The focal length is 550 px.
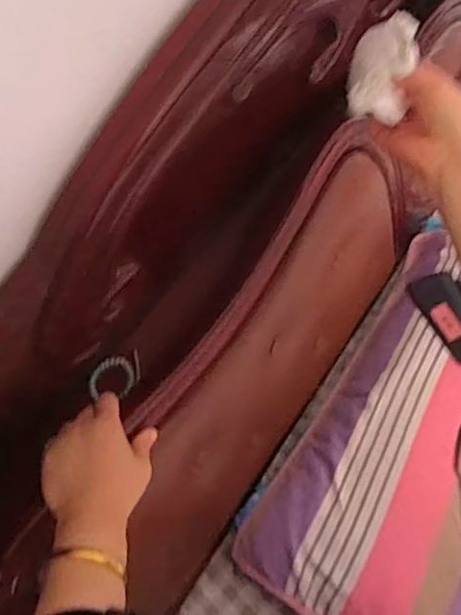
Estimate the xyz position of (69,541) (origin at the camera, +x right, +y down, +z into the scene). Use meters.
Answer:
(-0.129, 0.182, 0.464)

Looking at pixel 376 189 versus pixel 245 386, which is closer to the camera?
pixel 245 386

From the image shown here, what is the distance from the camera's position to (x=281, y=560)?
738 mm

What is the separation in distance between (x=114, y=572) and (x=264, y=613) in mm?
410

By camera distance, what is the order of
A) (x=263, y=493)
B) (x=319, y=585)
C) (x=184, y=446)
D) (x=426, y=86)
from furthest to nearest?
(x=263, y=493)
(x=319, y=585)
(x=184, y=446)
(x=426, y=86)

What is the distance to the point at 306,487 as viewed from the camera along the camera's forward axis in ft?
2.500

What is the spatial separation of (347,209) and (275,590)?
489mm

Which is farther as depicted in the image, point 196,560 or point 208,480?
point 196,560

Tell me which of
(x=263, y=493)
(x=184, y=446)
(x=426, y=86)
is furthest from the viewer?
(x=263, y=493)

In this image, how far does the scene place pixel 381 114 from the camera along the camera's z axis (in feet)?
1.474

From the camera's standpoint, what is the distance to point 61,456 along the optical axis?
50.4 cm

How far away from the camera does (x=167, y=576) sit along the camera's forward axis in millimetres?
708

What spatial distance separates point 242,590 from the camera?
796 millimetres

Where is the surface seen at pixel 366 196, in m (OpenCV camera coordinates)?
(0.193, -0.161, 0.789)

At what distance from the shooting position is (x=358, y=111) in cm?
45.5

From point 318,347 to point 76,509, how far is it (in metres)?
0.446

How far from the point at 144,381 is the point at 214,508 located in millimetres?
214

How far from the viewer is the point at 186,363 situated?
1.978ft

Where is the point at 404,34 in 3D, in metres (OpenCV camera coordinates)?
(0.147, -0.231, 0.448)

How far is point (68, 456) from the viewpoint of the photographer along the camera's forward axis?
50.3 cm

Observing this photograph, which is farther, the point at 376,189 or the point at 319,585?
the point at 376,189

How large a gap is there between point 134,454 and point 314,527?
1.008ft

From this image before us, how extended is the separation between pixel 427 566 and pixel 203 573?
28.4 centimetres
